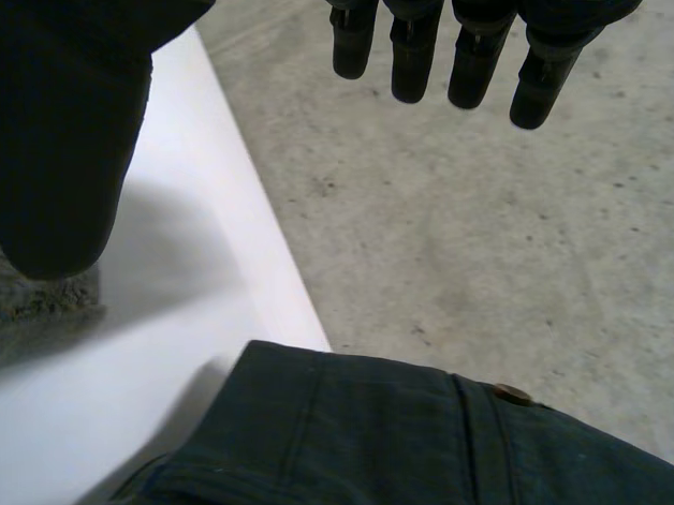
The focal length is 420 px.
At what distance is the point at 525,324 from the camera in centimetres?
48.0

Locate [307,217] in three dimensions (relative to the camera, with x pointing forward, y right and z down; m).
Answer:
(0.511, -0.035, -0.043)

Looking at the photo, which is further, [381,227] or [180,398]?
[381,227]

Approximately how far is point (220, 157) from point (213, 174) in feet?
0.109

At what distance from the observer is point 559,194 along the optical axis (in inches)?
18.27

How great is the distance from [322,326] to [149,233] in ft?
0.843

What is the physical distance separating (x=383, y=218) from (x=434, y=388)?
1.095 ft

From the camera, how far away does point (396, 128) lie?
0.488 metres

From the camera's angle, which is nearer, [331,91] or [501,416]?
[501,416]

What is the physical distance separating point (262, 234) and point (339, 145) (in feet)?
0.457

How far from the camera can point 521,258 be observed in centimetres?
47.6

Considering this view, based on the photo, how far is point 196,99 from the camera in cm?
45.3

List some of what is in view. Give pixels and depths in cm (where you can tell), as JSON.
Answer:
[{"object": "towel", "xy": [39, 301]}, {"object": "button", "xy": [511, 395], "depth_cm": 17.6}]

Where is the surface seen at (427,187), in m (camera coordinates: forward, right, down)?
(0.487, 0.104, -0.075)

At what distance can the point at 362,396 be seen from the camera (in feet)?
0.577

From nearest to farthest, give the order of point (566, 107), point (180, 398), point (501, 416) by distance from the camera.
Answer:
point (501, 416) < point (180, 398) < point (566, 107)

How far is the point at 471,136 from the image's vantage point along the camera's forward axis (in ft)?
1.559

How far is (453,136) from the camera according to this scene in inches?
18.83
